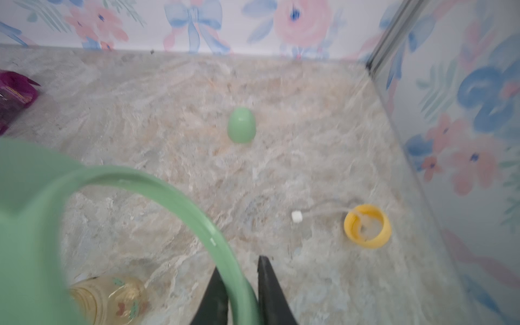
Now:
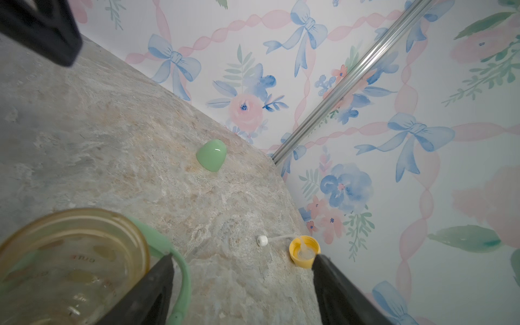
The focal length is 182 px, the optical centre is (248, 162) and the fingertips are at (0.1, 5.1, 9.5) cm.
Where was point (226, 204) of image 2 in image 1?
[257, 179]
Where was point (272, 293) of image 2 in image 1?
[300, 273]
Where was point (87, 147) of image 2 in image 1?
[137, 169]
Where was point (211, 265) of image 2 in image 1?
[229, 248]
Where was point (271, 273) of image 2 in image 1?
[305, 251]
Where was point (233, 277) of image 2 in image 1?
[251, 258]
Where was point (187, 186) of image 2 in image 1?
[213, 173]
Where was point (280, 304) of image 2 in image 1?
[310, 285]
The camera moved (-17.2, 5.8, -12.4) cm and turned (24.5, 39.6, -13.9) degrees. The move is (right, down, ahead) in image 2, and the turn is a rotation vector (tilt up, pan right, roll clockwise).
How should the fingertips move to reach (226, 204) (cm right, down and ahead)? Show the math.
Same point in image 1: (257, 179)
Lens distortion: small
Corrected for the turn = (257, 179) rotated by (-24.5, -39.6, 13.9) degrees = (78, 270)
Shift in x = 78 - 226 = -148 px
Pixels from centre = 78 - 248 = -170 px
Depth = (focal length * move right - pixels from centre * move ahead) / shift = (182 * (-17.2) - (-170) * (-12.4)) / (-148) = (-3130.4 - 2108) / (-148) = -5238.4 / (-148) = 35.4 cm
Right of the camera ≈ -4.3 cm
Down from the camera ≈ 7.7 cm
From the fingertips = (right, down, depth) - fingertips = (-4.3, 7.7, 35.4) - (0.1, 5.1, 9.5) = (-4.4, 2.6, 25.9) cm
Is that point where the fingertips would close? no
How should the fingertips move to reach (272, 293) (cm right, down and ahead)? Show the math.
Same point in image 1: (300, 273)
Lens distortion: small
Corrected for the turn = (300, 273) rotated by (-24.5, -39.6, 13.9) degrees = (91, 462)
Shift in x = 91 - 272 = -181 px
Pixels from centre = 91 - 248 = -157 px
Depth = (focal length * move right - pixels from centre * move ahead) / shift = (182 * (-17.2) - (-157) * (-12.4)) / (-181) = (-3130.4 - 1946.8) / (-181) = -5077.2 / (-181) = 28.1 cm
Right of the camera ≈ 3.7 cm
Down from the camera ≈ 18.9 cm
From the fingertips = (right, down, depth) - fingertips = (3.7, 18.9, 28.1) - (0.1, 5.1, 9.5) = (3.6, 13.8, 18.6) cm
Is that point where the fingertips would close? no
